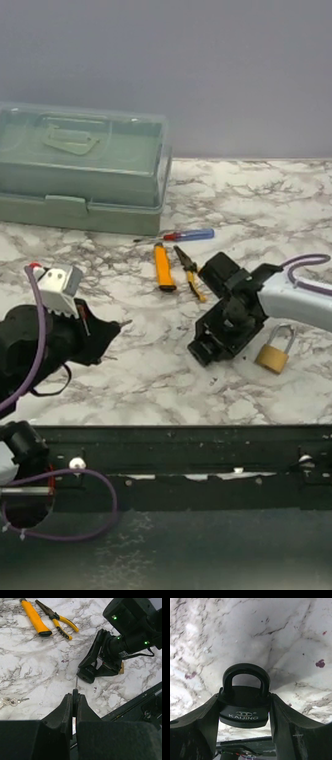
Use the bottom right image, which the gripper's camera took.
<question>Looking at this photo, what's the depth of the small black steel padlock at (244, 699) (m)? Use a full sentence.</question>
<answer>In camera coordinates, the small black steel padlock at (244, 699) has a depth of 0.128 metres.</answer>
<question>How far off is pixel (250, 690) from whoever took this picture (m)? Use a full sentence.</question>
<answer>The camera sees pixel (250, 690) at a depth of 0.138 metres.</answer>
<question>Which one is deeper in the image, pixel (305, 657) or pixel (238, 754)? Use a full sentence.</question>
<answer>Out of pixel (238, 754) and pixel (305, 657), the one further from the camera is pixel (238, 754).</answer>
